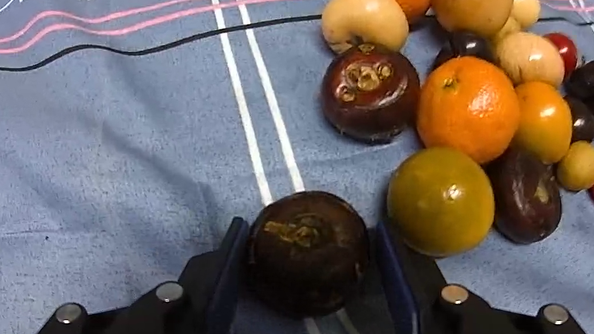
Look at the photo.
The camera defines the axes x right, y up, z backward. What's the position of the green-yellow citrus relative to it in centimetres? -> (4.2, -2.1, -10.9)
